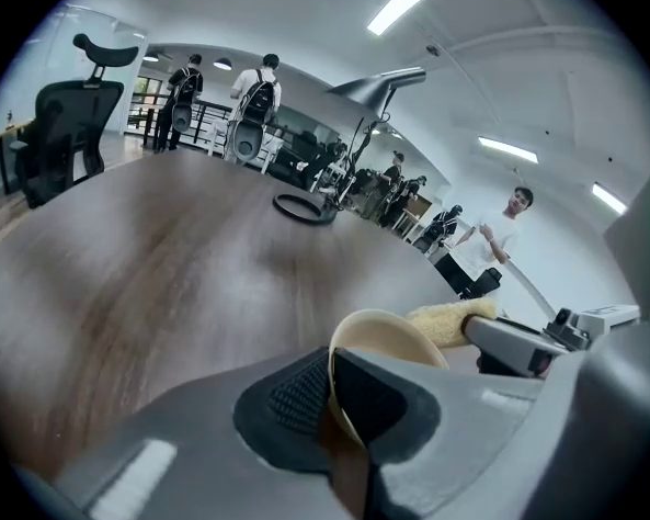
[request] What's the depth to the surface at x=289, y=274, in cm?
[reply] Close to 21.9 cm.
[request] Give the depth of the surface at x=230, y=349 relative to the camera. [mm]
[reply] 115 mm or so.
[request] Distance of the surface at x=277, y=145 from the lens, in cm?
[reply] I'd say 227.6 cm.
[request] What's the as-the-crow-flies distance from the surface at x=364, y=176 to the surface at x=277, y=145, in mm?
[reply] 2457 mm
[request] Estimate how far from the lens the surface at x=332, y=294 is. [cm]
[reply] Its depth is about 23.0 cm.
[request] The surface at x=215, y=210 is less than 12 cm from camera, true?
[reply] No.
